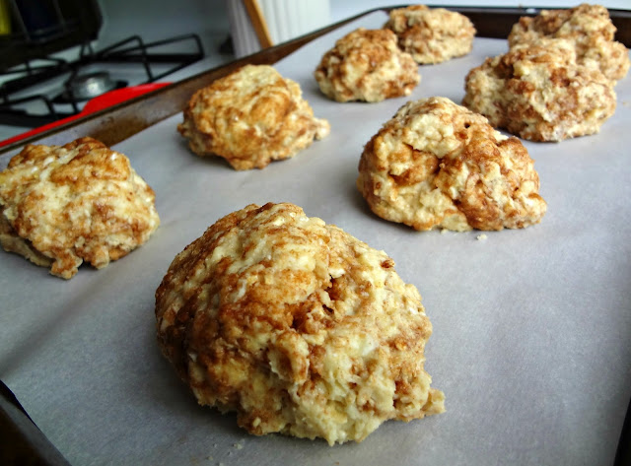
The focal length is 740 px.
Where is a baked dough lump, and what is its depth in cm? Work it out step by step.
Pixel: (296, 327)
Endpoints: (170, 270), (442, 394)
Span in pixels = √((442 - 170)² + (394 - 270)²) = 299 px
Actual span ≈ 7.5 cm
Depth = focal length · actual span / span in pixels = 740 · 7.5 / 299 = 18.6 cm
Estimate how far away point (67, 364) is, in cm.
20.6
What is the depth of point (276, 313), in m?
0.184
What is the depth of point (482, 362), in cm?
19.7
